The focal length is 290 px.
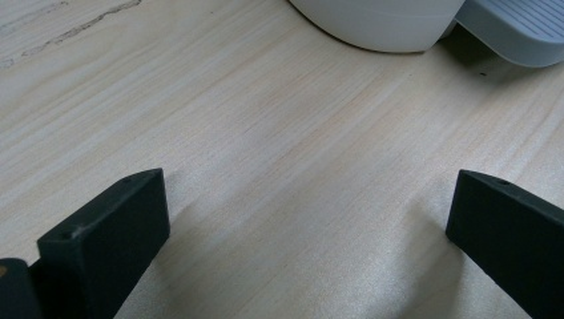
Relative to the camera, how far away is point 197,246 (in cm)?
9.6

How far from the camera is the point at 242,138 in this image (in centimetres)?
11.4

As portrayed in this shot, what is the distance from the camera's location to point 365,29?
0.127 metres

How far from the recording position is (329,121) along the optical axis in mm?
118

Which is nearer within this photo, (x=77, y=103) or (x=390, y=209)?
(x=390, y=209)

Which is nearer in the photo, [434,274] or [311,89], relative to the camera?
[434,274]

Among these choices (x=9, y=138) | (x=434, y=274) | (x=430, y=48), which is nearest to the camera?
(x=434, y=274)

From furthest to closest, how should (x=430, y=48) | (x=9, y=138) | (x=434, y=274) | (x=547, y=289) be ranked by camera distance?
(x=430, y=48)
(x=9, y=138)
(x=434, y=274)
(x=547, y=289)

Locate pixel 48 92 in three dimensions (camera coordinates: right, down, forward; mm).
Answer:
(-102, -30, 125)

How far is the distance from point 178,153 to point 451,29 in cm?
13.5

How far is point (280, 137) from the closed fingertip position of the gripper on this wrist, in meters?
0.019

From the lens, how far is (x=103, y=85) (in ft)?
0.416

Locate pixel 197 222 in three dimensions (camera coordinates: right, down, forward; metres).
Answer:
(-0.029, 0.022, 0.100)

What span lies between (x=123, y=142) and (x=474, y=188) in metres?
0.121

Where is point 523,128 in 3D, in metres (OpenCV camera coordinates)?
(0.098, -0.013, 0.117)

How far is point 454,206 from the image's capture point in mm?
84

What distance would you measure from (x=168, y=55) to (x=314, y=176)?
0.090 metres

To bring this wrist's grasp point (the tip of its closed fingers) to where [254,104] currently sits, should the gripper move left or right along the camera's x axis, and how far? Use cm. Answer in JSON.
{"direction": "left", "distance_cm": 2.1}

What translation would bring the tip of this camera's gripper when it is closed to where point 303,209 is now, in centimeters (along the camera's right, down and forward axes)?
(-0.2, 1.0, -1.2)

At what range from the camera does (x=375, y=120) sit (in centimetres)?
11.8

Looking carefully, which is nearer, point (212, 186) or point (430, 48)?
point (212, 186)

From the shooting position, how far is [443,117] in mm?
119

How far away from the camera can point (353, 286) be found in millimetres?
91

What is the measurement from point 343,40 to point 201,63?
0.067 m

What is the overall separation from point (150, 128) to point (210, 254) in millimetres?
57

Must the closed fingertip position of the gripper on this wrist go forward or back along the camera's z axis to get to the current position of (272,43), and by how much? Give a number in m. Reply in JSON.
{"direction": "forward", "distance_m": 0.025}

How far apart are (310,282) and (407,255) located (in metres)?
0.033
